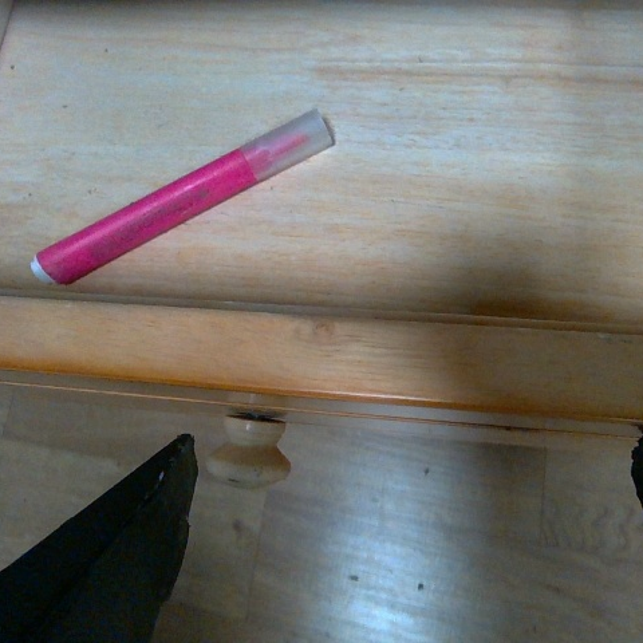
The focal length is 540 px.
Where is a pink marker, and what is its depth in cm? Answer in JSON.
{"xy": [73, 257], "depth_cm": 20.3}
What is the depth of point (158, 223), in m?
0.207
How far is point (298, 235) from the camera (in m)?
0.207
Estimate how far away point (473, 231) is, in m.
0.200
